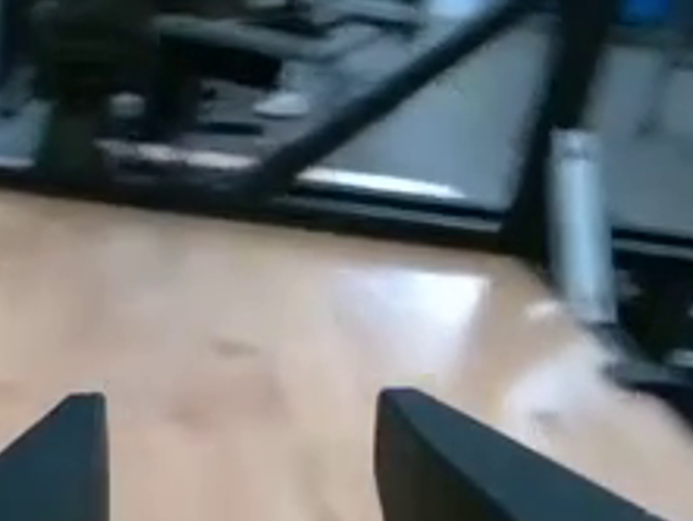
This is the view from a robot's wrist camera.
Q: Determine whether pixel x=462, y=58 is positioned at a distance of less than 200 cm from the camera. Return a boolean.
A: True
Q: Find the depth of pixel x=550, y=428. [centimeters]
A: 57.1 cm.
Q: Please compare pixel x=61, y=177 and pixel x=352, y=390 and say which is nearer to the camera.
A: Pixel x=352, y=390.
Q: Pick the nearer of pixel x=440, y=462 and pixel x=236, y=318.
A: Pixel x=440, y=462.
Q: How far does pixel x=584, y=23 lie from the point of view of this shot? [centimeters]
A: 76.6 cm.
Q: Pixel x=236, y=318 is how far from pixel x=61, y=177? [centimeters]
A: 21.1 cm.
